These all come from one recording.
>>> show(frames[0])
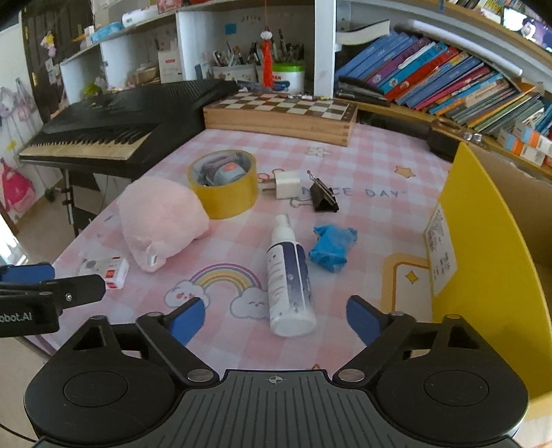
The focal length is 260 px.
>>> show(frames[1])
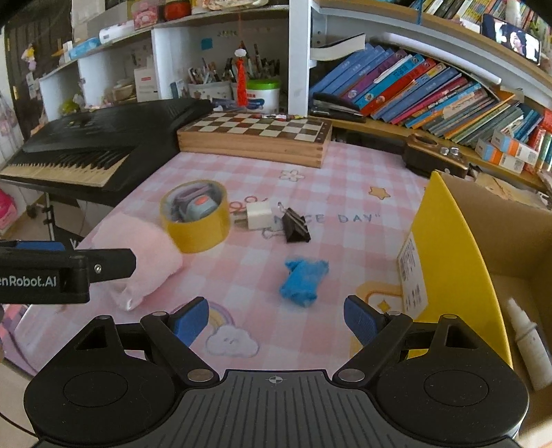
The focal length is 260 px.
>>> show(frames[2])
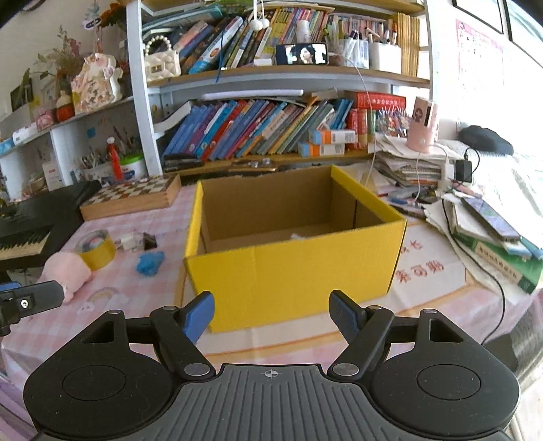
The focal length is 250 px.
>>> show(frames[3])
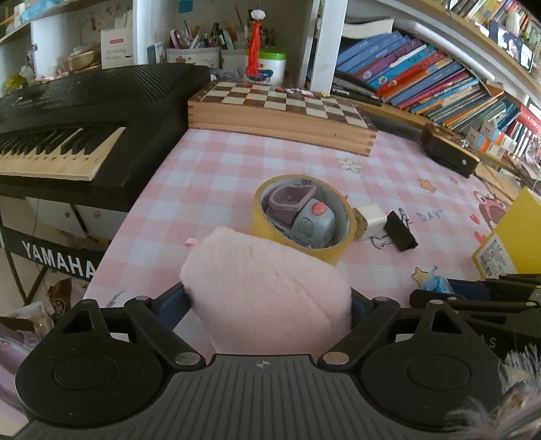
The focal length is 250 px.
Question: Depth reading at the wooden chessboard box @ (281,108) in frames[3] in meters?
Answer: ~0.329 meters

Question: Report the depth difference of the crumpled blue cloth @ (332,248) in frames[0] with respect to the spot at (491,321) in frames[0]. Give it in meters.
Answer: ~0.114 meters

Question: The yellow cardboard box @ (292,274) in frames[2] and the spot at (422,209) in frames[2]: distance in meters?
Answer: ~0.418 meters

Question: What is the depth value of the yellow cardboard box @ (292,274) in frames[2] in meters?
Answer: ~0.253 meters

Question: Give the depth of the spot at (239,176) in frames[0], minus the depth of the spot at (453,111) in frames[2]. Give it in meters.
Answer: -0.676 meters

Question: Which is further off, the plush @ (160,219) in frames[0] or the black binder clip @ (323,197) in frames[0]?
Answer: The black binder clip

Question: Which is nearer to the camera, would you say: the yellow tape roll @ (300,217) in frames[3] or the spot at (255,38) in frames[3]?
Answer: The yellow tape roll @ (300,217) in frames[3]

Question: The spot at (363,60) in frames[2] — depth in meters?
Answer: ~0.582 meters

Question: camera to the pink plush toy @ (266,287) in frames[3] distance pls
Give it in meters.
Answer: ~0.111 meters

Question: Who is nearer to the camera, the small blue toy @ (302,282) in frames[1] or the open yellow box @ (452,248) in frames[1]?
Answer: The open yellow box

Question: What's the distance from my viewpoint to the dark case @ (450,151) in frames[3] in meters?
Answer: ~0.377 meters

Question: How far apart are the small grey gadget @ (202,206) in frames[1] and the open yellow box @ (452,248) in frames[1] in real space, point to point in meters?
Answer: ~0.244 meters

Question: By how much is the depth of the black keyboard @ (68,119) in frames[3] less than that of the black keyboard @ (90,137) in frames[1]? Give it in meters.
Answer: 0.194 meters

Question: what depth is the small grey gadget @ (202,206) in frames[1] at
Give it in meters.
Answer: ~0.276 meters

